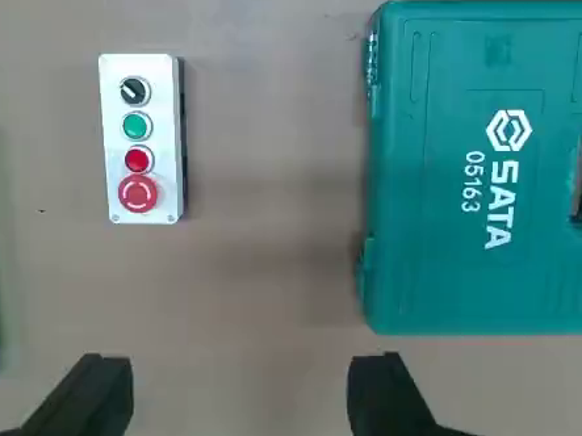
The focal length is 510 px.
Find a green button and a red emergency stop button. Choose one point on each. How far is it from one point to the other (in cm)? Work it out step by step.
Green button: at (135, 125), depth: about 49.2 cm
Red emergency stop button: at (138, 191), depth: about 49.7 cm
Gap across the image: about 6.4 cm
Depth gap = 49.7 - 49.2 = 0.5 cm
Total distance = sqrt(gap across the image^2 + depth gap^2) = sqrt(6.4^2 + 0.5^2) = 6.4 cm
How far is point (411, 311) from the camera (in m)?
0.538
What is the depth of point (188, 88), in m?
0.555
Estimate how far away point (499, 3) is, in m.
0.471
